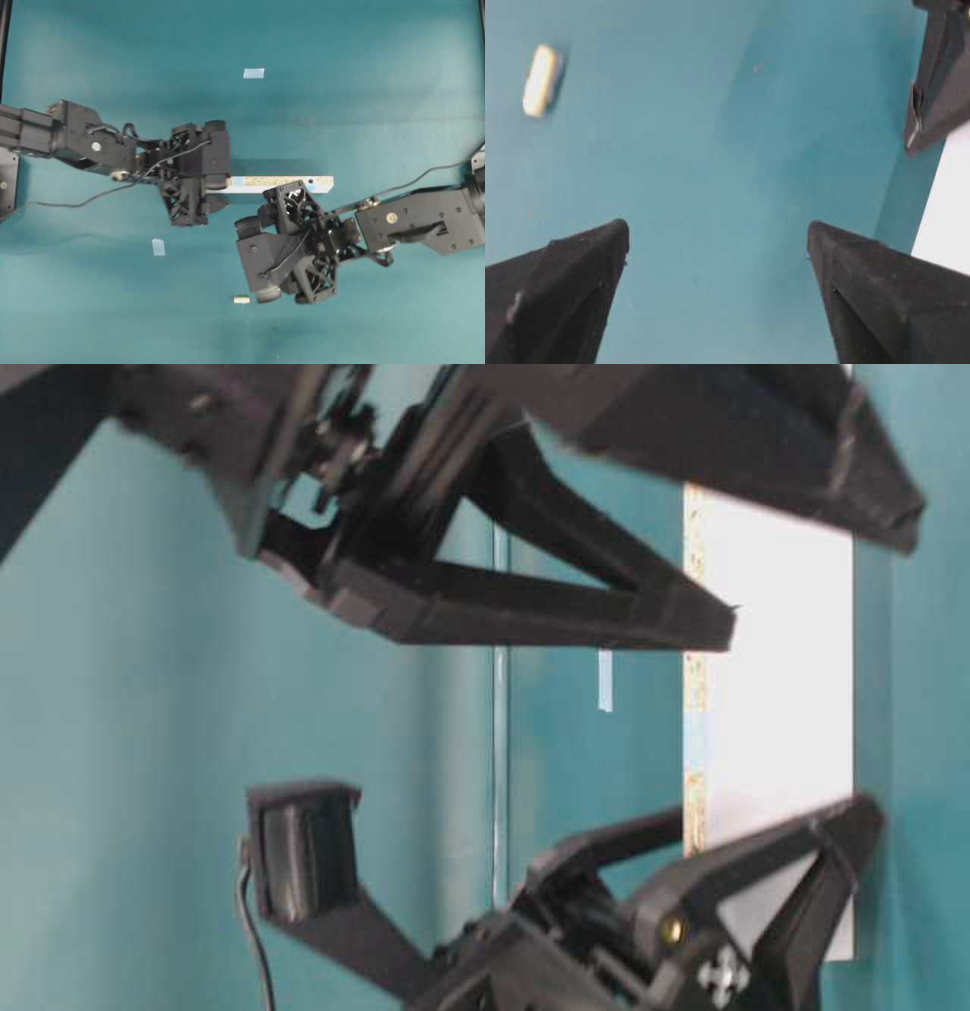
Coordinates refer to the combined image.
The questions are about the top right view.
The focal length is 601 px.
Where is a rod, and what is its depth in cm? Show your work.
Position in the image: (543, 80)
Edge pixels: (533, 116), (554, 48)
Size in the image = √((554 - 533)² + (116 - 48)²) = 71 px
Actual size ≈ 2.6 cm
Distance from the camera = focal length · actual size / size in the image = 601 · 2.6 / 71 = 22.0 cm
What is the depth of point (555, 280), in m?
0.107
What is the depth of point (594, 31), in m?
0.226
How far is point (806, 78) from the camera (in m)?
0.239
